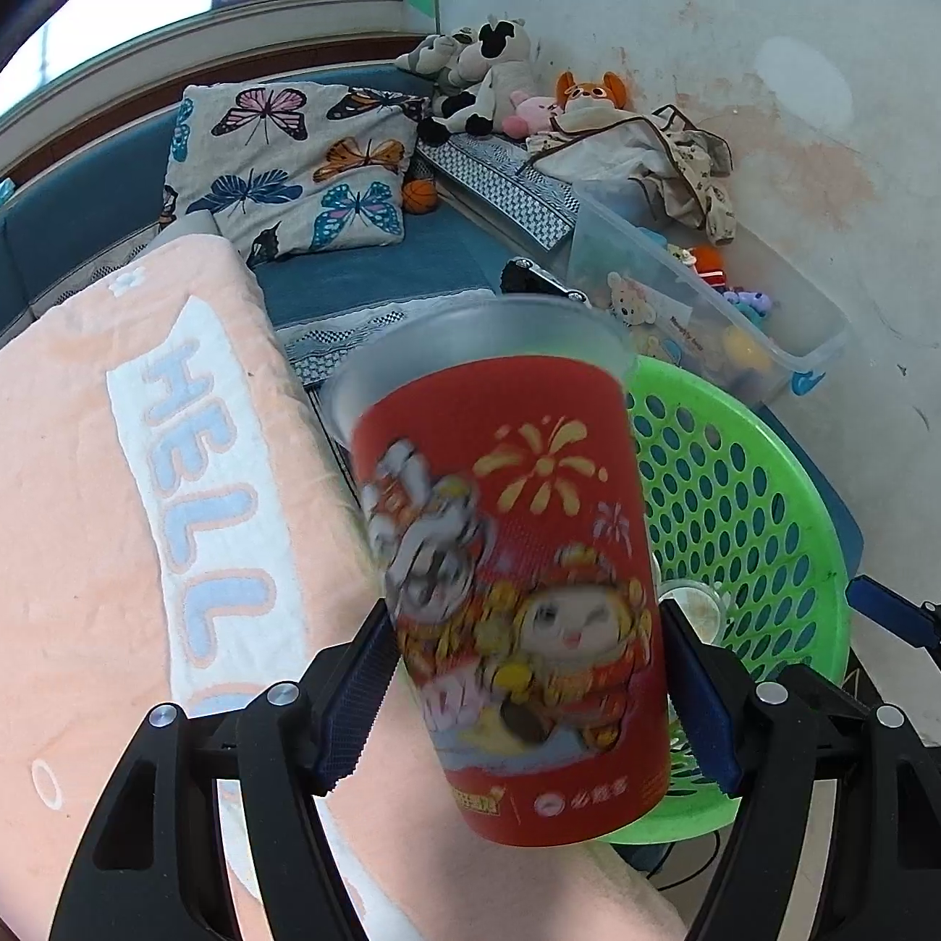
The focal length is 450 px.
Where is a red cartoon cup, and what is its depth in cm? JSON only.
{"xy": [482, 420], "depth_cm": 7.6}
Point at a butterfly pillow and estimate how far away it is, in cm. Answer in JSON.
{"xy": [293, 164], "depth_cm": 63.9}
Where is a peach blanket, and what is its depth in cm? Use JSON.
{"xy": [153, 537], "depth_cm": 16.3}
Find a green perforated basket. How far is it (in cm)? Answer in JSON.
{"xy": [735, 514], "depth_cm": 30.2}
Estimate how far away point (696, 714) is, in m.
0.08
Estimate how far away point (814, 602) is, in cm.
23.5
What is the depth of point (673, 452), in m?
0.31
